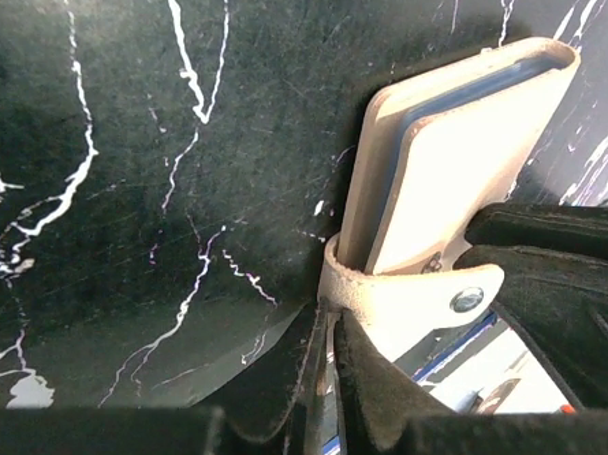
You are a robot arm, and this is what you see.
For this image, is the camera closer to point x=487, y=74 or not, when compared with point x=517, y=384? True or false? True.
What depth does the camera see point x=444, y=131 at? 11.3 cm.
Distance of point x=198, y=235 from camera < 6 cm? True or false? False.
